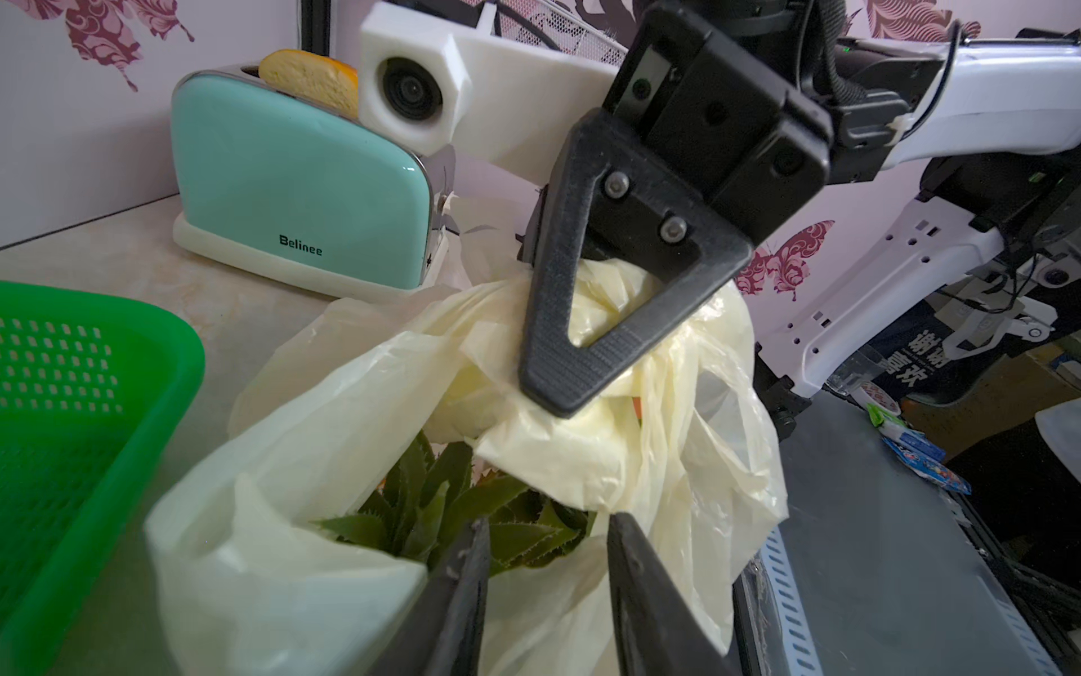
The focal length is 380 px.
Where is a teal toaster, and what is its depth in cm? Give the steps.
Position in the image: (313, 205)
Edge pixels: (275, 279), (330, 110)
Span in pixels = sqrt((330 - 275)**2 + (279 - 110)**2) = 178 px
Physical span ~ 18.6 cm
Depth = focal length * physical span / span in pixels = 380 * 18.6 / 178 = 39.7 cm
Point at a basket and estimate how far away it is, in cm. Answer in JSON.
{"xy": [99, 357], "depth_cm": 25.5}
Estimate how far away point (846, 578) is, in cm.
43.2
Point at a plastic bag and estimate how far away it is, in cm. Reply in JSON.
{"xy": [275, 599], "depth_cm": 6.3}
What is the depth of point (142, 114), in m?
0.449
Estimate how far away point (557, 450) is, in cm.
9.1
